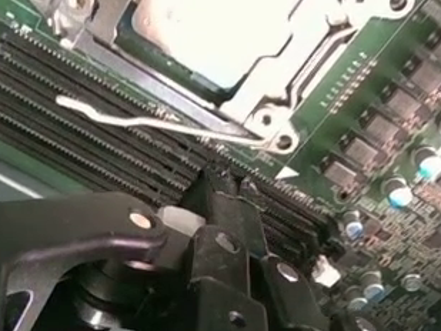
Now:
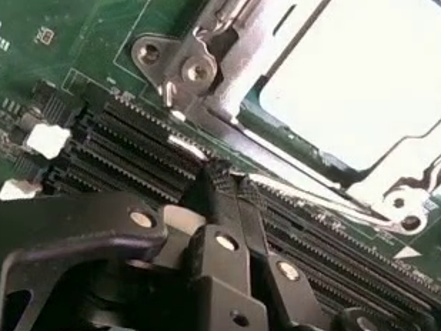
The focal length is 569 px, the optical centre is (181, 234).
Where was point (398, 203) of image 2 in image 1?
[266, 120]
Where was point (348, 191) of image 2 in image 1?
[221, 110]
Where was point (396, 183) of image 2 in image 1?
[260, 101]
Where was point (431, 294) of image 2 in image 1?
[313, 213]
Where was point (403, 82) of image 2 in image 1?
[250, 4]
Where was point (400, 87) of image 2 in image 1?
[249, 10]
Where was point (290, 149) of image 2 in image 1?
[168, 72]
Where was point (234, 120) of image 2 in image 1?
[113, 45]
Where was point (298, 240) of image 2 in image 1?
[188, 162]
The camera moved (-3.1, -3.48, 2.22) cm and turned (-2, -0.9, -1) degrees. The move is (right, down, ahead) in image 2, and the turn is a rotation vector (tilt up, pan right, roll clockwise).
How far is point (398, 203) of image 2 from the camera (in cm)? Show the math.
Same point in image 1: (266, 120)
Lens distortion: small
With the camera's turn undone = (266, 120) rotated by (2, 0.9, 1) degrees = (278, 100)
Parallax in x = 278 - 398 = -120 px
Pixels from centre = 278 - 181 = 97 px
Depth = (focal length * move right - pixels from centre * move ahead) / parallax = (569 * (-3.1) - 97 * 2.22) / (-120) = (-1763.9 - 215.34) / (-120) = -1979.24 / (-120) = 16.5 cm
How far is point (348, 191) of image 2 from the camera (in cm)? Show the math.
Same point in image 1: (221, 110)
Lens distortion: small
With the camera's turn undone = (221, 110) rotated by (2, 0.9, 1) degrees = (233, 90)
Parallax in x = 233 - 348 = -115 px
Pixels from centre = 233 - 181 = 52 px
Depth = (focal length * move right - pixels from centre * move ahead) / parallax = (569 * (-3.1) - 52 * 2.22) / (-115) = (-1763.9 - 115.44) / (-115) = -1879.34 / (-115) = 16.3 cm
